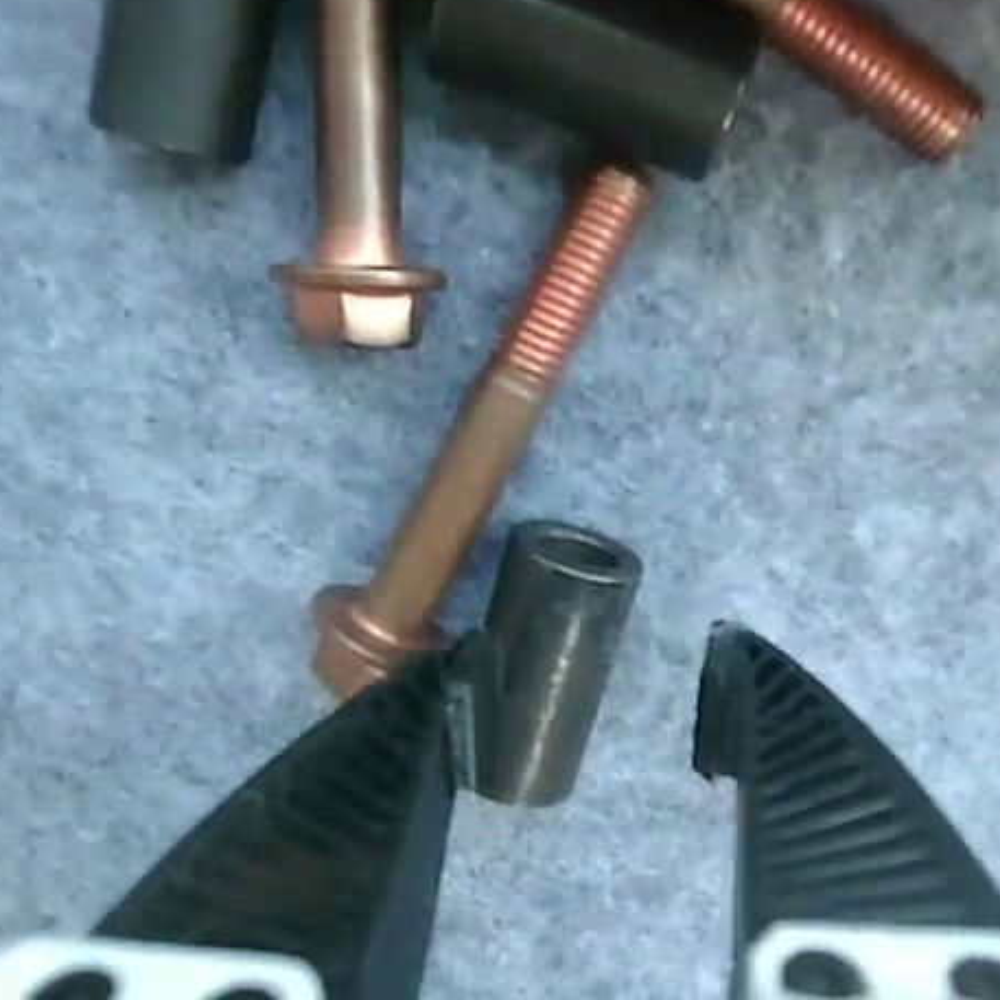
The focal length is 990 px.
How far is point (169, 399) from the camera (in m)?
0.14
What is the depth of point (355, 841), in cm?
8.8
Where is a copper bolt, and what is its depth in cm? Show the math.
Location: (375, 626)
Opposite edges: (334, 690), (652, 197)
Size in the image = √((652 − 334)² + (690 − 197)²) = 587 px
Physical size ≈ 7.7 cm
Distance from the camera = focal length × physical size / size in the image = 990 × 7.7 / 587 = 13.0 cm
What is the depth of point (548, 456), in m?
0.14
